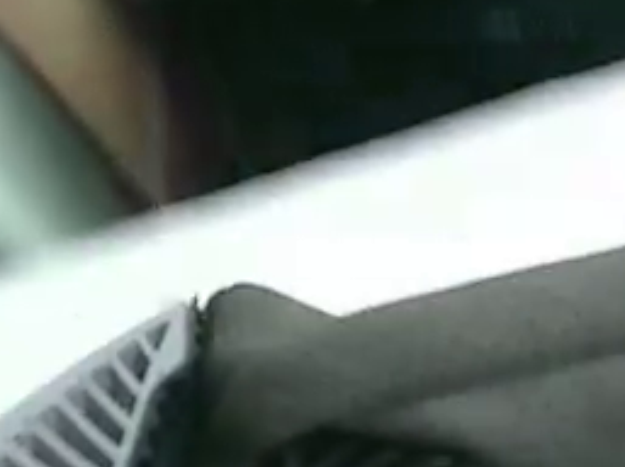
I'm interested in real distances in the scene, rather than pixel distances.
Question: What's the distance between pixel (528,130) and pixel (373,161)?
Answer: Approx. 85 millimeters.

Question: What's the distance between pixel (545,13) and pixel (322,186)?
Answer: Approx. 398 millimeters.

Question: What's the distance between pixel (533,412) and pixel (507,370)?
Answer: Approx. 4 millimeters.

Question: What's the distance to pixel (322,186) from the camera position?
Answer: Approx. 598 millimeters.

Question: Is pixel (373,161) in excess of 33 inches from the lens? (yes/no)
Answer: No.

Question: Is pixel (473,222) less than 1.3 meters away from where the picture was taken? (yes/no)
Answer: Yes.

